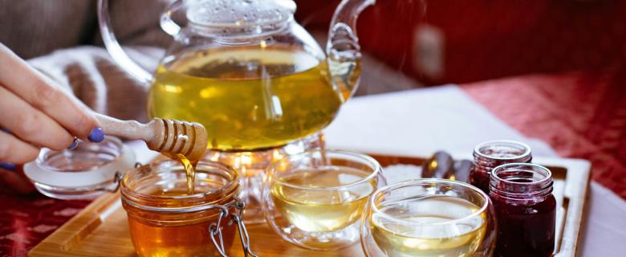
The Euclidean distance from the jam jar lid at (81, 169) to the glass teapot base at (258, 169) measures 13.9 cm.
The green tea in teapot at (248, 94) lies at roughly 79.4 cm from the camera.
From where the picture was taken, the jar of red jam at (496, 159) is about 74.7 cm away.
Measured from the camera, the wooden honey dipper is 71.5 cm away.
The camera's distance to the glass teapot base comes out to 83.5 cm.
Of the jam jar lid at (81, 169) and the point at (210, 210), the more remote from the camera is the jam jar lid at (81, 169).
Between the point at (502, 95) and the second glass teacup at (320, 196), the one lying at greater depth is the point at (502, 95).
